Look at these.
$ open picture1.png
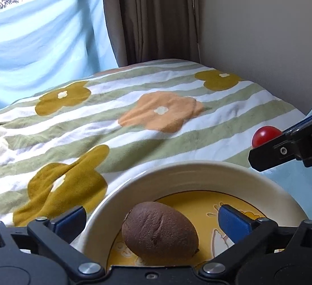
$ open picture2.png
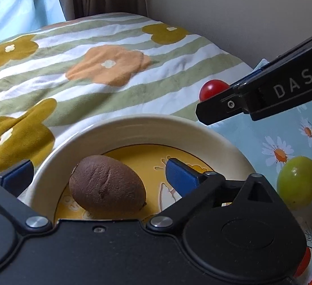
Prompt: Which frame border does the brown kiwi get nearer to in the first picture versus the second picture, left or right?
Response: right

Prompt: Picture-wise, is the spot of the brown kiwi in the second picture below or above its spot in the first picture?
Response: above

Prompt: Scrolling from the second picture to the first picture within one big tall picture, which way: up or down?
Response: up

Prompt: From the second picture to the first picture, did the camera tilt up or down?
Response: up

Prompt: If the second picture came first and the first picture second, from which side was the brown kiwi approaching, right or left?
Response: left

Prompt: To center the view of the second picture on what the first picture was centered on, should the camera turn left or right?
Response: left

